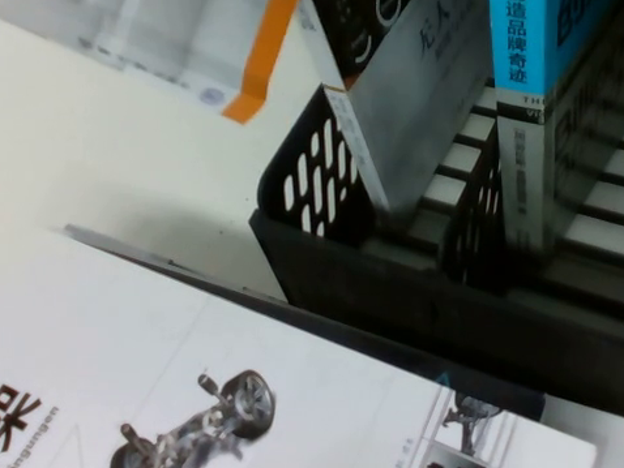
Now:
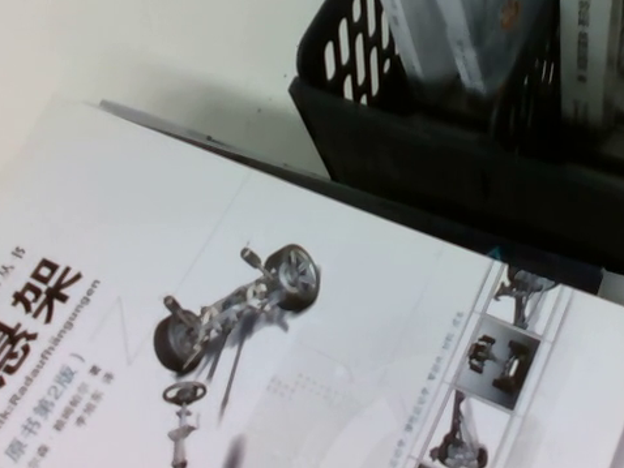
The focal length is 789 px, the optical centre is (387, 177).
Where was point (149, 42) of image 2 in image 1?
[116, 166]
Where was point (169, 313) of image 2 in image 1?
[125, 441]
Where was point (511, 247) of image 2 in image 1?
[458, 372]
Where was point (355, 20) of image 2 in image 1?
[313, 154]
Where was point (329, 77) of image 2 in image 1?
[288, 208]
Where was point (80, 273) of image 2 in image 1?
[39, 400]
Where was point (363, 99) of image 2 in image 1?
[320, 228]
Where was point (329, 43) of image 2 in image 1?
[289, 177]
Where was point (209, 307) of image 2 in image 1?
[165, 435]
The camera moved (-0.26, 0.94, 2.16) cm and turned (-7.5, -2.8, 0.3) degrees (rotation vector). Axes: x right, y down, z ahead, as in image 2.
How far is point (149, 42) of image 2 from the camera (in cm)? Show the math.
In image 1: (116, 166)
Lens distortion: small
Without the rotation = (116, 166) rotated by (7.5, 2.8, -0.3) degrees = (156, 64)
Disparity in y = 64 - 42 = 22 px
Pixels from centre = 64 - 177 = -113 px
Depth = (focal length × move down - pixels from centre × move ahead) / disparity = (789 × 0.94 - (-113) × 2.16) / 22 = (741.66 - (-244.08)) / 22 = 985.74 / 22 = 44.8 cm
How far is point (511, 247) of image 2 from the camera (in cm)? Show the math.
In image 1: (458, 372)
Lens distortion: small
Without the rotation = (458, 372) rotated by (7.5, 2.8, -0.3) degrees = (496, 266)
Disparity in y = 266 - 247 = 19 px
Pixels from centre = 266 - 177 = 89 px
Depth = (focal length × move down - pixels from centre × move ahead) / disparity = (789 × 0.94 - 89 × 2.16) / 19 = (741.66 - 192.24) / 19 = 549.42 / 19 = 28.9 cm
